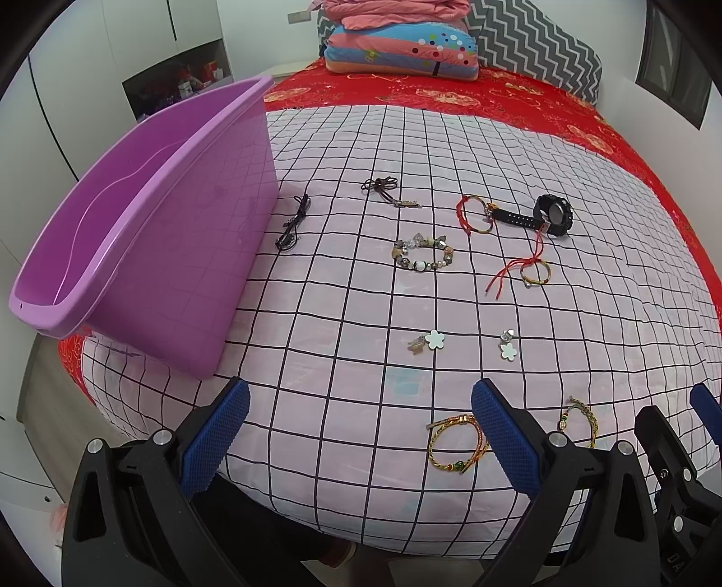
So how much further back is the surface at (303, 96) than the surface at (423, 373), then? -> 45.7 cm
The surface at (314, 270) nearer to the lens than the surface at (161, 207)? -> no
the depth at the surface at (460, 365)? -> 25.1 cm
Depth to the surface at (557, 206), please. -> 32.9 cm
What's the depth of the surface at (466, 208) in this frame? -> 36.8 cm
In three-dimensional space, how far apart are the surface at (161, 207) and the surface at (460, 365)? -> 28.1 cm
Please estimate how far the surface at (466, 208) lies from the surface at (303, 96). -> 71.7 cm
